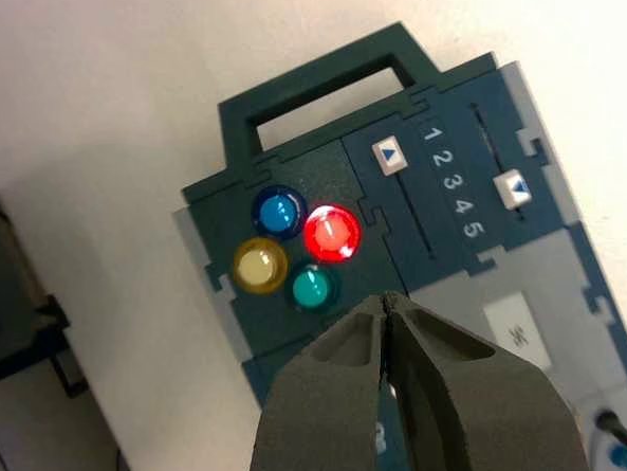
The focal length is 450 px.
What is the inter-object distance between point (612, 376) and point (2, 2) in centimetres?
51.7

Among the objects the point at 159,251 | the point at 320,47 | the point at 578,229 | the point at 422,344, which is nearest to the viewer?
the point at 422,344

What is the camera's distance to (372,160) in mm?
259

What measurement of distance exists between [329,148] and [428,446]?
19.0cm

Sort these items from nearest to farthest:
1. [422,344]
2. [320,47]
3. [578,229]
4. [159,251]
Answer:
[422,344], [578,229], [320,47], [159,251]

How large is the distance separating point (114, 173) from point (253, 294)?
17.9 centimetres

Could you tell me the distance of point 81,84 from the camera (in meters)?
0.373

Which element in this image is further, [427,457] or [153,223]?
[153,223]

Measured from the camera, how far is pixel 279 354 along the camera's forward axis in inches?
10.85

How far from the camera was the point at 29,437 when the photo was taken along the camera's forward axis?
1.728 feet

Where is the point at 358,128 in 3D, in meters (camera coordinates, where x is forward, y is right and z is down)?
(0.259, 0.027, -0.062)

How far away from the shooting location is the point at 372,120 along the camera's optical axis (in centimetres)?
25.7

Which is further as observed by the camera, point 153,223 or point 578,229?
point 153,223

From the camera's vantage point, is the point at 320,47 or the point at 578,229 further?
the point at 320,47

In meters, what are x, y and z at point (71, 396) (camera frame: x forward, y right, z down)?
(0.600, -0.303, 0.203)

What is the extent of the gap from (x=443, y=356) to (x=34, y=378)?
1.999 feet

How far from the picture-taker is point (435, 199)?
0.256m

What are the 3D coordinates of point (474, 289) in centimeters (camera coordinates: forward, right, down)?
(25.7, 9.5, 3.2)

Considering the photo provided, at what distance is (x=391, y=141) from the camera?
0.243m

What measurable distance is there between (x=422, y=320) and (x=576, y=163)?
286mm

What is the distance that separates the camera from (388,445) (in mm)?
271

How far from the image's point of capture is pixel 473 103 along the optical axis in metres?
0.248
